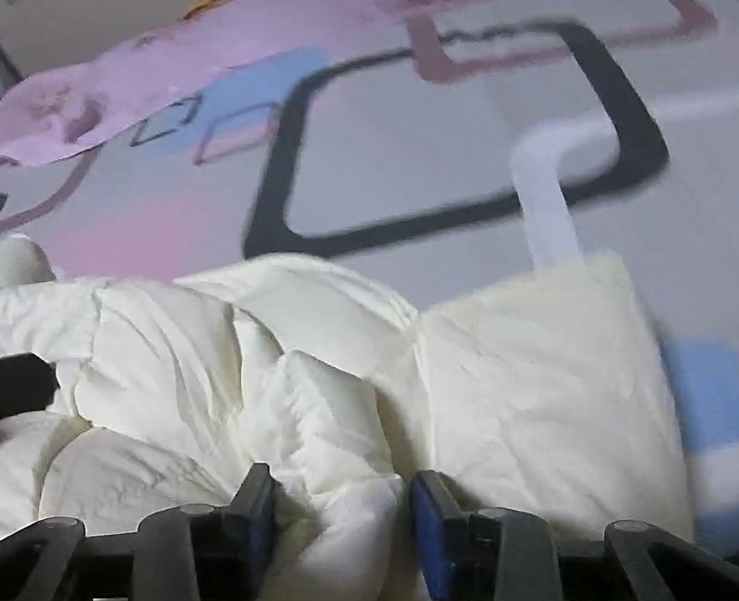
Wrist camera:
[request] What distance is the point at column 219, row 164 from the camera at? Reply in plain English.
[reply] The camera is separated from the point at column 219, row 164 by 44.1 cm.
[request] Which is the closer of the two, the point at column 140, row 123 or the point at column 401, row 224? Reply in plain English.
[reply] Weighing the point at column 140, row 123 against the point at column 401, row 224 for camera distance, the nearer is the point at column 401, row 224.
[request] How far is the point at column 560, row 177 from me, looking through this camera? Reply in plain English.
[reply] The depth of the point at column 560, row 177 is 32.3 cm.
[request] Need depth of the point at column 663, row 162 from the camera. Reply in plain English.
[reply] The distance from the camera to the point at column 663, row 162 comes out to 30.8 cm.
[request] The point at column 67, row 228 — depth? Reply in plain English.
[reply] The distance from the camera to the point at column 67, row 228 comes out to 45.0 cm.
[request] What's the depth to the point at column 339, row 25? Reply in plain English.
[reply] The distance between the lens and the point at column 339, row 25 is 73.6 cm.
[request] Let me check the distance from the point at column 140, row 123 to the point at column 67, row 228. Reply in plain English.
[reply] distance from the point at column 140, row 123 to the point at column 67, row 228 is roughly 15.4 cm
